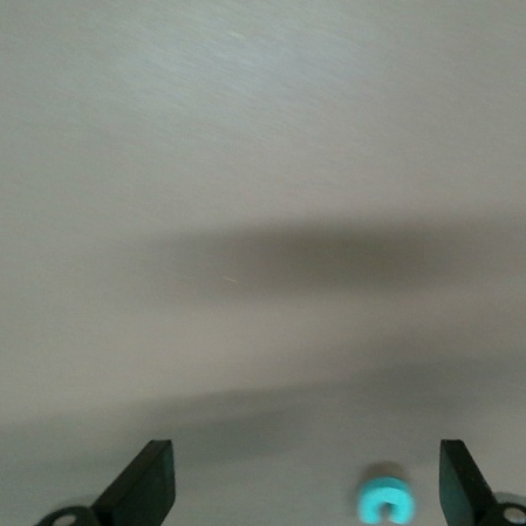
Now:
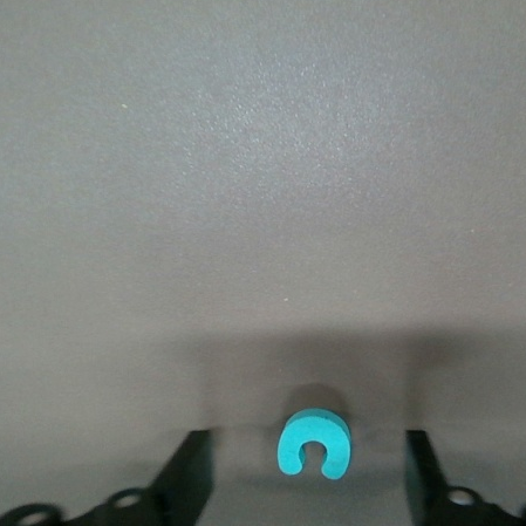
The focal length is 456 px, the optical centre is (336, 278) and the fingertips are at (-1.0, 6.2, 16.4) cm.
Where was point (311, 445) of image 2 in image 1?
[385, 506]
